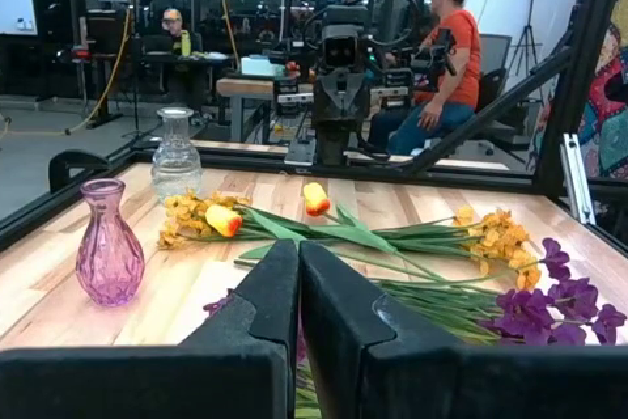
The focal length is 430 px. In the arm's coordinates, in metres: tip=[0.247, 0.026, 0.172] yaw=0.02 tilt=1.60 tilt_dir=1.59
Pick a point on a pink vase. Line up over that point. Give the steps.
Pink vase: at (110, 259)
Going straight down, the gripper lands: below the picture
Gap right in the picture ≈ -0.133 m
Gap up in the picture ≈ 0.232 m
Picture right, in the arm's axes = (cos(yaw), sin(yaw)) = (cos(0.02), sin(0.02)) = (1.000, 0.020)
Picture up, in the arm's axes = (-sin(yaw), cos(yaw)) = (-0.020, 1.000)
Move = gap right × picture right + gap up × picture up = -0.133 × (1.000, 0.020) + 0.232 × (-0.020, 1.000) = (-0.138, 0.229) m
New position = tip + move = (0.247, 0.026) + (-0.138, 0.229) = (0.109, 0.255) m
Distance to move = √((-0.138)² + 0.229²) = 0.267 m
Lined up already (within 0.02 m)? 0.267 ≥ 0.02, so no
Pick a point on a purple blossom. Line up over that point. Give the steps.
Purple blossom: at (610, 321)
Going straight down, the gripper lands: below the picture
Gap right in the picture ≈ 0.274 m
Gap up in the picture ≈ 0.185 m
Picture right, in the arm's axes = (cos(yaw), sin(yaw)) = (cos(0.02), sin(0.02)) = (1.000, 0.020)
Picture up, in the arm's axes = (-sin(yaw), cos(yaw)) = (-0.020, 1.000)
Move = gap right × picture right + gap up × picture up = 0.274 × (1.000, 0.020) + 0.185 × (-0.020, 1.000) = (0.270, 0.190) m
New position = tip + move = (0.247, 0.026) + (0.270, 0.190) = (0.517, 0.216) m
Distance to move = √(0.270² + 0.190²) = 0.330 m
Lined up already (within 0.02 m)? 0.330 ≥ 0.02, so no
